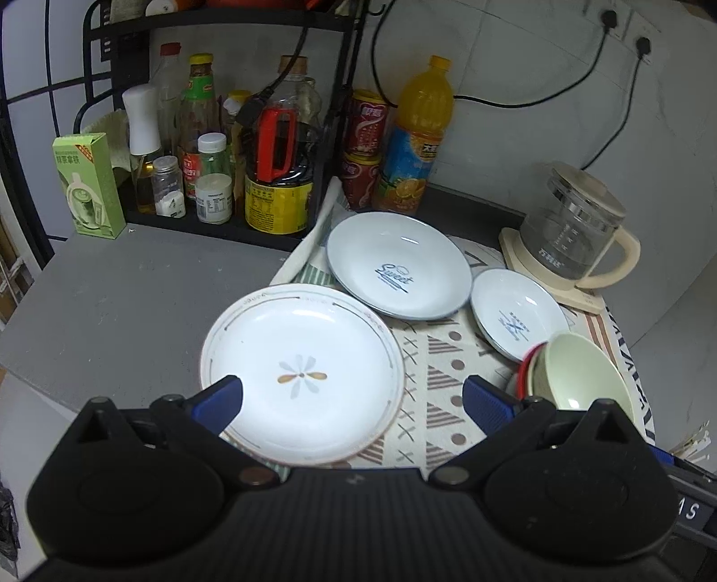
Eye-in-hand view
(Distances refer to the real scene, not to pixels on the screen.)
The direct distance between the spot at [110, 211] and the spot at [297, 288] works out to 312mm.
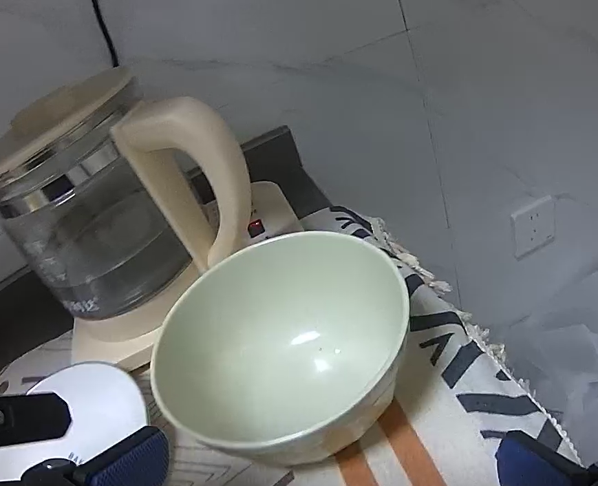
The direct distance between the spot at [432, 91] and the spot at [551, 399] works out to 514mm.
